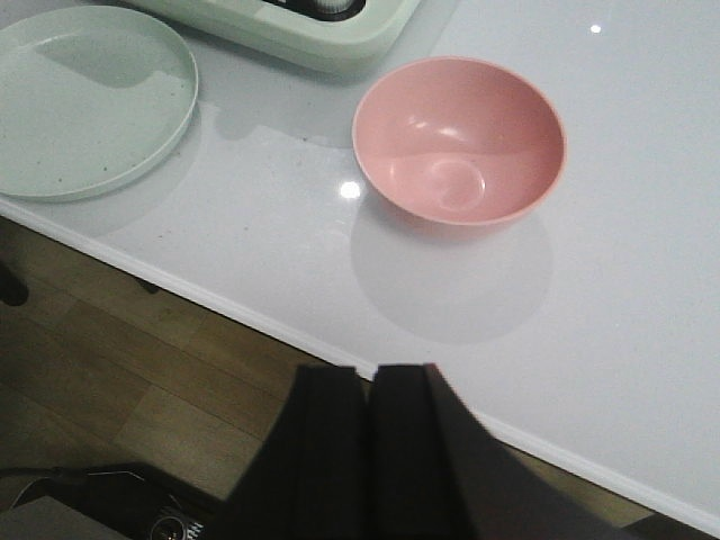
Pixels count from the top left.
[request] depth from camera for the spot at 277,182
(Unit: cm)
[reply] 40.1
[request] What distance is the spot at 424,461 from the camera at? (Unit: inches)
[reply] 3.2
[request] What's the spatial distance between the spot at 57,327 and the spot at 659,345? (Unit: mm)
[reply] 1154
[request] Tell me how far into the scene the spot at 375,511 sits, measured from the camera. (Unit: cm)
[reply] 7.5
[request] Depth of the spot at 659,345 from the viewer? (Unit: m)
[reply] 0.350
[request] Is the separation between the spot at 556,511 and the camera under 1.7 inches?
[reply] no
